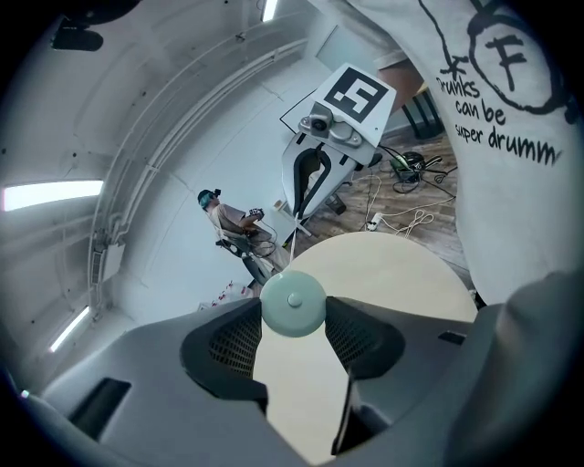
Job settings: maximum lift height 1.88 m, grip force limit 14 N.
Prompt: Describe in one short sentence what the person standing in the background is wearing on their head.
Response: The person in the background is sitting, not standing, and has a dark headset or similar gear on their head.

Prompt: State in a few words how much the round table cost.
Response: Can't tell from the photo.

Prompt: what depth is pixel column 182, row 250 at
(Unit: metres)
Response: 2.41 metres

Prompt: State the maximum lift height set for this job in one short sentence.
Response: The maximum lift height is 1.88 m.

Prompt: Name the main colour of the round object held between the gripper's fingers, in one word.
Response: Green

